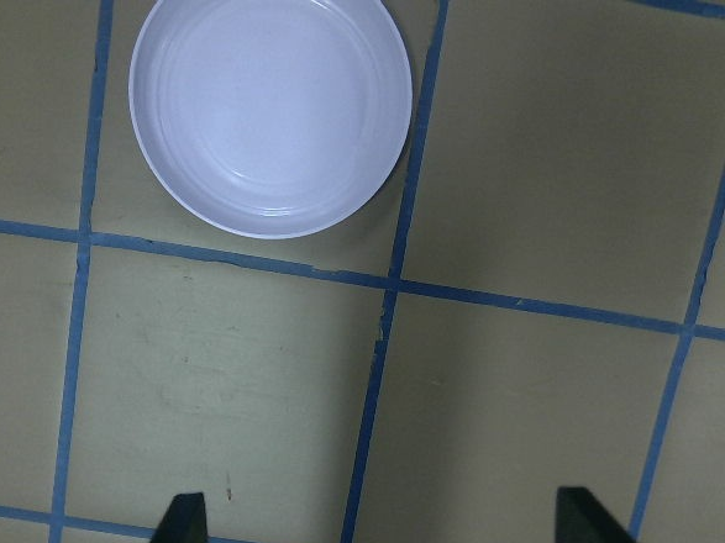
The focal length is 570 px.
**Question:** Estimate the left/right move needed to align the gripper with the plate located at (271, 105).
**Answer:** Left: 6.1cm.

**Question:** fingertips to the plate, forward component along the gripper's pointing direction only?
**Answer:** 29.1cm.

**Question:** To get the plate straight ahead of the gripper, up or down in its camera view?
**Answer:** Up.

